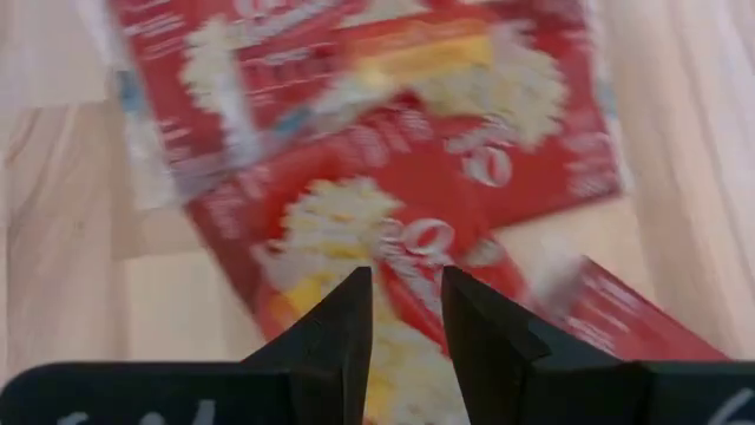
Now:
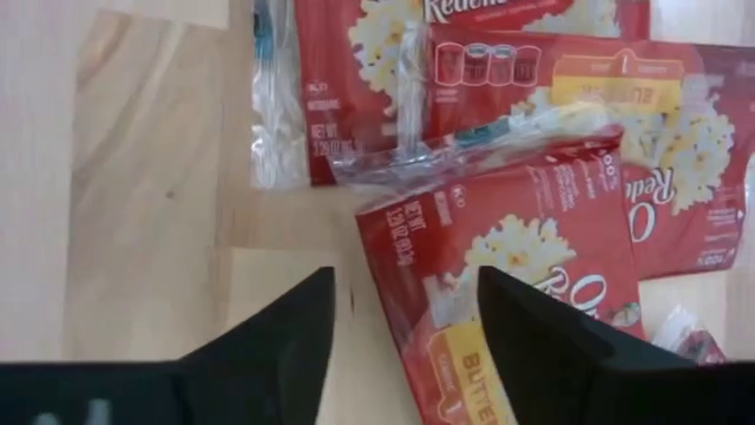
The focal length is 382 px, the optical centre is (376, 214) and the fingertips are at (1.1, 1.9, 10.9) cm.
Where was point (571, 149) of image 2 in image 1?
[379, 115]
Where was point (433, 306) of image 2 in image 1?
[266, 270]
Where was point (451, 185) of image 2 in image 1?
[254, 166]
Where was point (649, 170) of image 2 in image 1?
[482, 117]
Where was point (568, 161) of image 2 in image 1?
[368, 124]
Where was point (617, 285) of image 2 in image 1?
[460, 225]
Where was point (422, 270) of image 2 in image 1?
[248, 240]
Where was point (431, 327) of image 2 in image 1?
[269, 289]
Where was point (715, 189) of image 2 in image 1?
[561, 119]
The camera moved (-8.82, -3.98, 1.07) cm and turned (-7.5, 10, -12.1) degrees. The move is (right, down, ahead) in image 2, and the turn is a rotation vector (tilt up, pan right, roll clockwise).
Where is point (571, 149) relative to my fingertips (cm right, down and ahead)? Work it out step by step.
Match in image 1: (379, 115)
Lens distortion: small
With the camera's turn undone = (379, 115) rotated by (7.5, -10, 12.1) degrees = (338, 54)
Shift in x = 338 - 571 = -233 px
Pixels from centre = 338 - 376 = -38 px
Depth = (focal length * move right - pixels from centre * move ahead) / shift = (382 * (-8.82) - (-38) * 1.07) / (-233) = (-3369.24 - (-40.66)) / (-233) = -3328.58 / (-233) = 14.3 cm
Right of the camera = (x - centre x) * depth / focal length = (571 - 376) * 14.3 / 382 = 7.3 cm
Down from the camera = (y - centre y) * depth / focal length = (149 - 214) * 14.3 / 382 = -2.4 cm
Offset = (right, down, depth) - fingertips = (7.3, -2.4, 14.3) - (1.1, 1.9, 10.9) = (6.2, -4.3, 3.4) cm
Between the fingers? no
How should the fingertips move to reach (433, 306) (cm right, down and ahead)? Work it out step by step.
Match in image 1: (266, 270)
Lens distortion: small
With the camera's turn undone = (266, 270) rotated by (7.5, -10, 12.1) degrees = (186, 189)
Shift in x = 186 - 433 = -247 px
Pixels from centre = 186 - 376 = -190 px
Depth = (focal length * move right - pixels from centre * move ahead) / shift = (382 * (-8.82) - (-190) * 1.07) / (-247) = (-3369.24 - (-203.3)) / (-247) = -3165.94 / (-247) = 12.8 cm
Right of the camera = (x - centre x) * depth / focal length = (433 - 376) * 12.8 / 382 = 1.9 cm
Down from the camera = (y - centre y) * depth / focal length = (306 - 214) * 12.8 / 382 = 3.1 cm
Offset = (right, down, depth) - fingertips = (1.9, 3.1, 12.8) - (1.1, 1.9, 10.9) = (0.8, 1.2, 1.9) cm
Between the fingers? no
